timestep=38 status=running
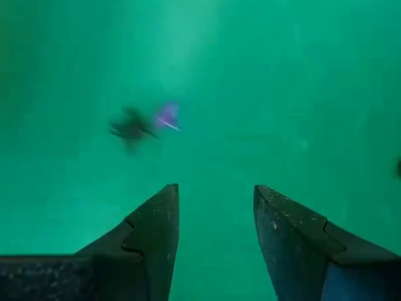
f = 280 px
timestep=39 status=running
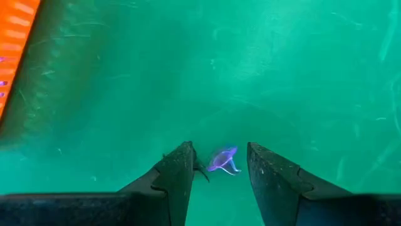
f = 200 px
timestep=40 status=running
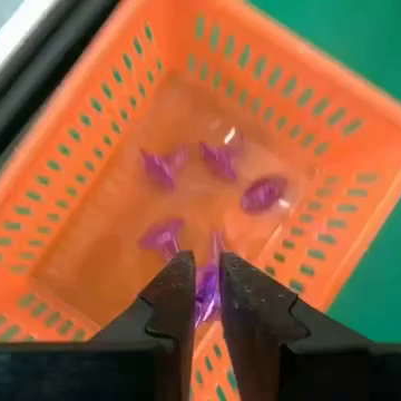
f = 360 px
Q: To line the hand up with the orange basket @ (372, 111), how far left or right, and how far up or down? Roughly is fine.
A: Move 6 cm to the right and 4 cm up to align with the orange basket @ (372, 111).
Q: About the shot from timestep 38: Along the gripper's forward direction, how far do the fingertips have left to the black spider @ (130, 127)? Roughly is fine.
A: Roughly 10 cm.
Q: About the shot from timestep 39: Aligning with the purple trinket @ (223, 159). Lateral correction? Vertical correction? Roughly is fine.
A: Roughly 0 cm to the right and 2 cm down.
